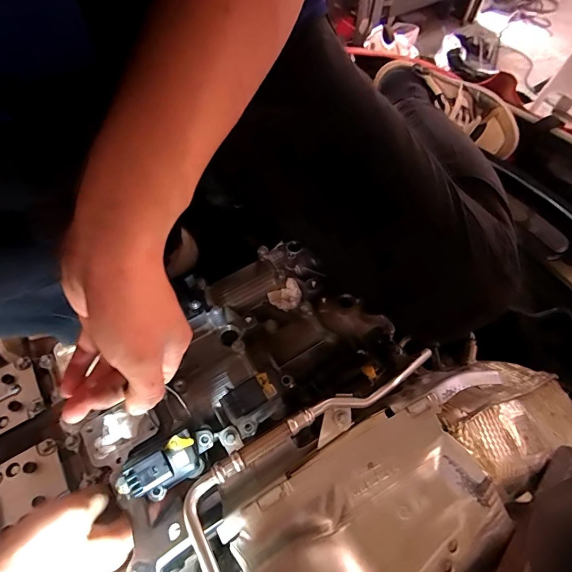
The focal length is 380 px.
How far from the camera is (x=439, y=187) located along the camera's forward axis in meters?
0.34

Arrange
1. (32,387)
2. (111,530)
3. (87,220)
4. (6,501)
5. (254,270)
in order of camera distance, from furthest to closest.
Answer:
(254,270) → (32,387) → (6,501) → (111,530) → (87,220)

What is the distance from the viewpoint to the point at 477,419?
356mm

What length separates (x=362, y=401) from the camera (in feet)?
1.09

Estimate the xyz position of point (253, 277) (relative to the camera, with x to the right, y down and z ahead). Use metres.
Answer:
(-0.041, -0.010, 0.482)

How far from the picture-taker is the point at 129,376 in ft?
0.73

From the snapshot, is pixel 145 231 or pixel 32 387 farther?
pixel 32 387

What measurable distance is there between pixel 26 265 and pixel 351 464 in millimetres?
281

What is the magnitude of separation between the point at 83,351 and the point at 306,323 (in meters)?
0.24

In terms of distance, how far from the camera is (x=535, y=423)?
1.340 feet

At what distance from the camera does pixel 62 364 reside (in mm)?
395

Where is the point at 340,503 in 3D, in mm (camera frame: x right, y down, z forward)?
(43, 171, 297)

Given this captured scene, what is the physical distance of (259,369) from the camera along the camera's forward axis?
1.351 ft

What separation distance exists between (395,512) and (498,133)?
25.27 inches

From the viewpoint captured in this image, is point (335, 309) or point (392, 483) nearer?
point (392, 483)

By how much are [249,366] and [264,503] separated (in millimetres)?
139

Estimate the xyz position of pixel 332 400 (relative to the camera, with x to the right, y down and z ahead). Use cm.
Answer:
(4.0, 9.9, 32.7)

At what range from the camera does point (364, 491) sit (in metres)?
0.30

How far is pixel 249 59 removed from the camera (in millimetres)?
220

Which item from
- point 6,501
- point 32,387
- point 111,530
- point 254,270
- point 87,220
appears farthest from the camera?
point 254,270

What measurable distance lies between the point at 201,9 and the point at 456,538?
0.40 meters

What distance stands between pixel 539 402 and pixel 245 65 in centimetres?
46.2

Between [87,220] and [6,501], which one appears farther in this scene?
[6,501]
